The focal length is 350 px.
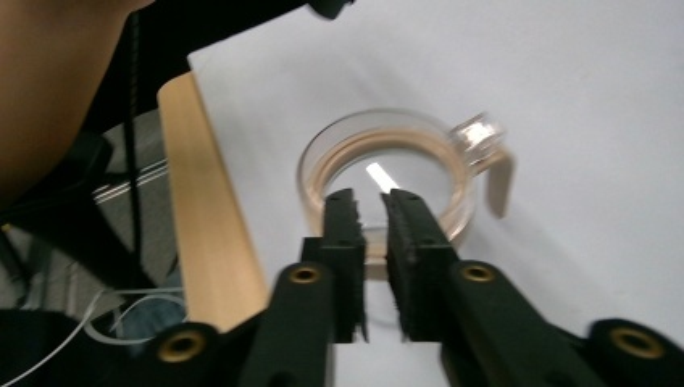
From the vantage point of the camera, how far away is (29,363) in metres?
0.271

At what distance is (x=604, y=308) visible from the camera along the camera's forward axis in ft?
0.650

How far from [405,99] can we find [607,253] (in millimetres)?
201

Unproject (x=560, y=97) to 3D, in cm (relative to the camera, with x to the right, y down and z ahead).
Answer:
(18.7, -8.2, 29.8)

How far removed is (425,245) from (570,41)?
37.2cm

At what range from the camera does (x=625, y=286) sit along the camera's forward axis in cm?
20.3

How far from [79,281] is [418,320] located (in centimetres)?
121.0

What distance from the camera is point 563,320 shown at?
199mm

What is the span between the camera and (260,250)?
0.266 metres

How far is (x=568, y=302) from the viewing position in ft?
0.668

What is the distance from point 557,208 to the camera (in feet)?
0.785

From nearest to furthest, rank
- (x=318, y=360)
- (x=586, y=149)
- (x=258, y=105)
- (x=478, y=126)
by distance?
(x=318, y=360) → (x=478, y=126) → (x=586, y=149) → (x=258, y=105)

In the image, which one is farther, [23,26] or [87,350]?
[87,350]

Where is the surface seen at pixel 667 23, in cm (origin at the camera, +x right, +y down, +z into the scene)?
(30.4, -15.9, 32.7)

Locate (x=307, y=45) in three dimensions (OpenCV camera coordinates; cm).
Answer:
(-4.1, -17.6, 41.8)

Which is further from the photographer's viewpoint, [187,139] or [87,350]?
[187,139]

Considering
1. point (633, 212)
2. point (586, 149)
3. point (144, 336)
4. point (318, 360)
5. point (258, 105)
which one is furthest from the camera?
point (258, 105)

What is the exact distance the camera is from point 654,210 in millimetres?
226

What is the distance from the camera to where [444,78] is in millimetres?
339

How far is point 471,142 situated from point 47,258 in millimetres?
1319

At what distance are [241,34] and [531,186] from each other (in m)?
0.398

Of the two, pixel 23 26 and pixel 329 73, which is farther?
pixel 329 73

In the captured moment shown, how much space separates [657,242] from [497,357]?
0.241 metres
